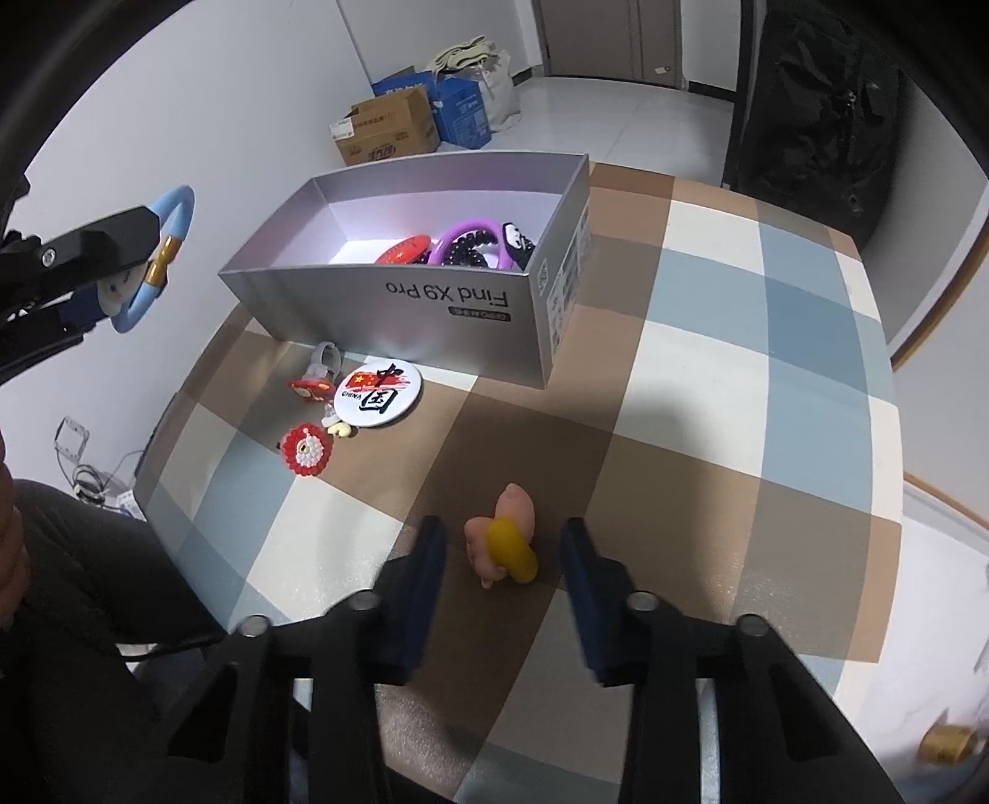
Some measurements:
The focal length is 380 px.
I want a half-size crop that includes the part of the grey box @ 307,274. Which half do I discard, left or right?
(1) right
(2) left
1
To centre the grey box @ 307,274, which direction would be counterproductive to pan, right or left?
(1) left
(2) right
2
